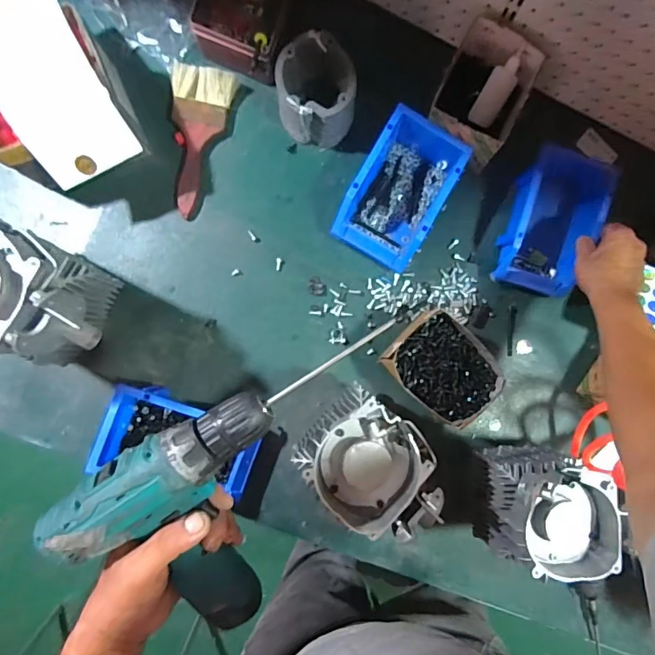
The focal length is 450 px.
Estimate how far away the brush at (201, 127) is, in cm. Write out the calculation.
Edge pixels: (191, 64), (191, 220)
Actual size across the view ≈ 21.1 cm
Size in the image = 220 − 64 = 156 px
Distance = focal length × actual size ÷ size in the image = 450 × 21.1 ÷ 156 = 60.9 cm
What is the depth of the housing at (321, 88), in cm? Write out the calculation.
Edge pixels: (321, 30), (321, 149)
Actual size across the view ≈ 16.0 cm
Size in the image = 149 − 30 = 119 px
Distance = focal length × actual size ÷ size in the image = 450 × 16.0 ÷ 119 = 60.5 cm
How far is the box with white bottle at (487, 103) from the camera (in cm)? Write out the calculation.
Edge pixels: (536, 46), (474, 170)
Actual size across the view ≈ 19.0 cm
Size in the image = √((536 − 474)² + (170 − 46)²) = 139 px
Distance = focal length × actual size ÷ size in the image = 450 × 19.0 ÷ 139 = 61.5 cm
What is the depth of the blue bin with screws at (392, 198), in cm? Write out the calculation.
Edge pixels: (437, 126), (363, 254)
Actual size across the view ≈ 20.3 cm
Size in the image = √((437 − 363)² + (254 − 126)²) = 148 px
Distance = focal length × actual size ÷ size in the image = 450 × 20.3 ÷ 148 = 61.7 cm
